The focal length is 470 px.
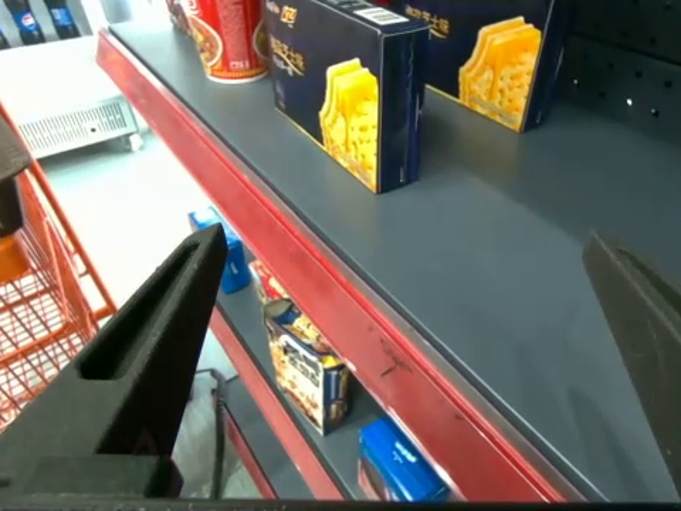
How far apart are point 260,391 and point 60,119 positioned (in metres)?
1.417

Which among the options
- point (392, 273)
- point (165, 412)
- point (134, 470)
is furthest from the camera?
point (392, 273)

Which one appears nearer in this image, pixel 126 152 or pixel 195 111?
pixel 195 111

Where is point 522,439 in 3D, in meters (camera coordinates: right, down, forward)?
(0.083, 0.083, 0.204)

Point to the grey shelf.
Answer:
[519,284]

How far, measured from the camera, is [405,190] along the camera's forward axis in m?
0.337

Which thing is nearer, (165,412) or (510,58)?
(165,412)

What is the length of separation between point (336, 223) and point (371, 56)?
109 millimetres

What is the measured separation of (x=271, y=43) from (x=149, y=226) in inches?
47.61

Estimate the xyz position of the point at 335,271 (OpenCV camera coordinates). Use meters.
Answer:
(-0.002, 0.010, 0.287)

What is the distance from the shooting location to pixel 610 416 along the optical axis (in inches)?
8.01

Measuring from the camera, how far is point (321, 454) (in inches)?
21.97

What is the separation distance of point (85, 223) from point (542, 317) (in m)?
1.576

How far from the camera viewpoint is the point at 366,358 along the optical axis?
28.3 cm

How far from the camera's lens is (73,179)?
1685 mm

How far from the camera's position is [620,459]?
19.2cm

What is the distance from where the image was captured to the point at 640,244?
0.283 m

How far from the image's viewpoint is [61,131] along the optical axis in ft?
5.426
